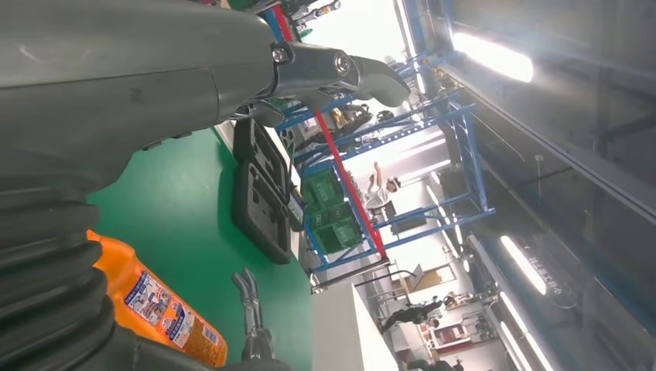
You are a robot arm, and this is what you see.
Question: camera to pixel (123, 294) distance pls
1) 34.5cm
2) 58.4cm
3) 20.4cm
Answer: 1

